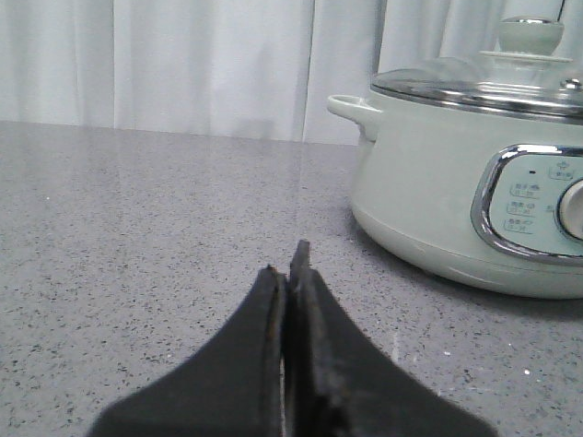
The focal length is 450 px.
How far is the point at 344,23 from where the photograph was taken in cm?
70.8

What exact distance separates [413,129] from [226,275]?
17.1 centimetres

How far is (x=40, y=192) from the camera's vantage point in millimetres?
469

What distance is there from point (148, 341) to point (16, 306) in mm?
93

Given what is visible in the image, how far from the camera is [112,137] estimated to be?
2.339ft

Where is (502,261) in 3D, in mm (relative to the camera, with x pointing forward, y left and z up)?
(299, -138, -28)

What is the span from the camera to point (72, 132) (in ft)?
2.388

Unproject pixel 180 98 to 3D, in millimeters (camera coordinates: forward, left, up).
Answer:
(753, 186, 202)

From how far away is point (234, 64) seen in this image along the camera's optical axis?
735 millimetres

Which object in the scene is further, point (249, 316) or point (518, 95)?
point (518, 95)

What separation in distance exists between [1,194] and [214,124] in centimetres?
38.3

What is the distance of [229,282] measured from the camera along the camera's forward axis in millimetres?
326

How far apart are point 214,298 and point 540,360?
0.202m

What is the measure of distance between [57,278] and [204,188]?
223 millimetres

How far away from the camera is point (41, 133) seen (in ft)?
2.322

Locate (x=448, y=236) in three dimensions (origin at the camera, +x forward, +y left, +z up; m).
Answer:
(0.310, -0.108, -0.012)

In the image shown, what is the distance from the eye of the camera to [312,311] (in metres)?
0.091

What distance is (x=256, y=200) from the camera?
19.26 inches

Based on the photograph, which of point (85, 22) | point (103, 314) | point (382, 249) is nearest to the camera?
point (103, 314)

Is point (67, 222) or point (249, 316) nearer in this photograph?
point (249, 316)

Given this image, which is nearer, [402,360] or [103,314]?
[402,360]

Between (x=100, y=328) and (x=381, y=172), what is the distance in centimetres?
22.0

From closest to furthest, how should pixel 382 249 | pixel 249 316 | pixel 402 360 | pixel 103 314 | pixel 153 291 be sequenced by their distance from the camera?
1. pixel 249 316
2. pixel 402 360
3. pixel 103 314
4. pixel 153 291
5. pixel 382 249
